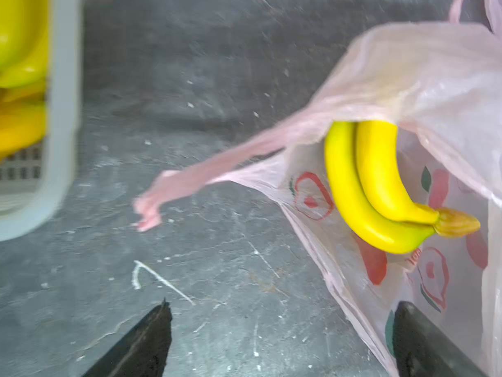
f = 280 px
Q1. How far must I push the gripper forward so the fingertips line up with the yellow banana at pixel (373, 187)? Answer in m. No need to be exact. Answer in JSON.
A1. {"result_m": 0.15}

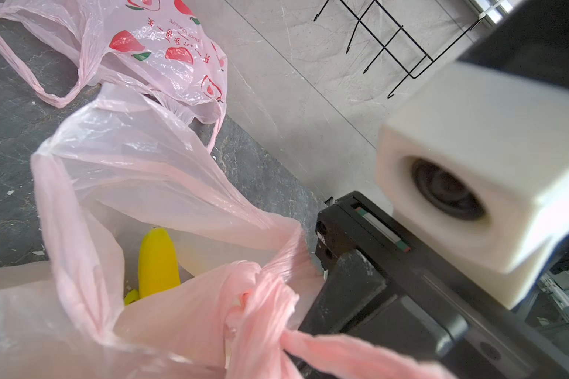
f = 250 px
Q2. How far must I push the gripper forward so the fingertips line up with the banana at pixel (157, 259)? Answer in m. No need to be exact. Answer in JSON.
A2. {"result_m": 0.11}

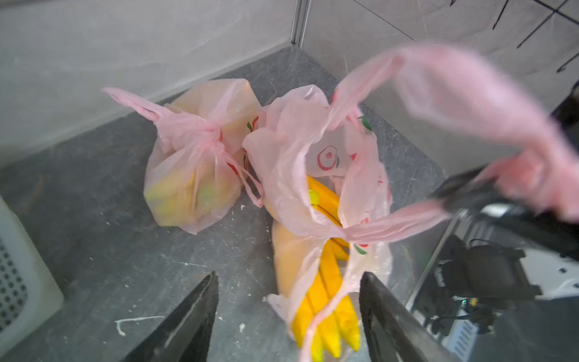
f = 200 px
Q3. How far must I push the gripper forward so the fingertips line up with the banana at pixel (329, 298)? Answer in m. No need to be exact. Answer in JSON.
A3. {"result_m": 0.11}

